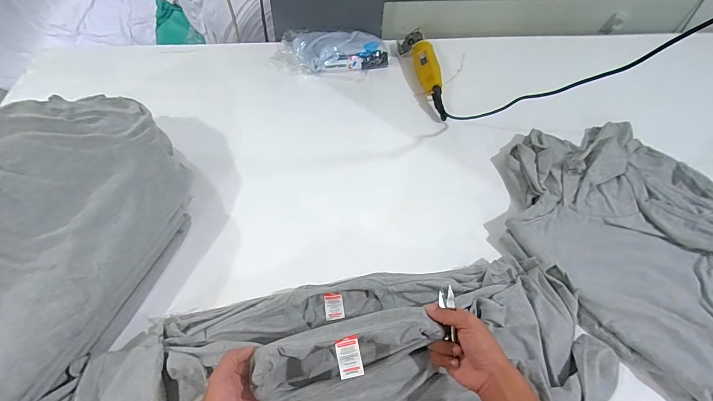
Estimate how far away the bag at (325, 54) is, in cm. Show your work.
Edge pixels: (275, 56), (388, 56)
Actual size across the line of sight ≈ 32.1 cm
Size in pixels = 388 - 275 = 113 px
Focal length ≈ 360 px
Depth = focal length * actual size / size in pixels = 360 * 32.1 / 113 = 102.3 cm
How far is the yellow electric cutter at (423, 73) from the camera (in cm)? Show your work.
Edge pixels: (398, 41), (447, 117)
Actual size across the line of sight ≈ 25.0 cm
Size in pixels = sqrt((447 - 398)^2 + (117 - 41)^2) = 90 px
Depth = focal length * actual size / size in pixels = 360 * 25.0 / 90 = 100.0 cm
